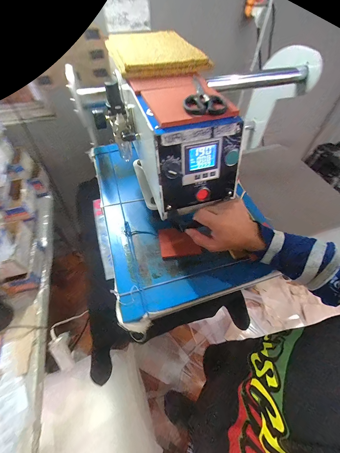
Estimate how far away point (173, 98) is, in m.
0.353
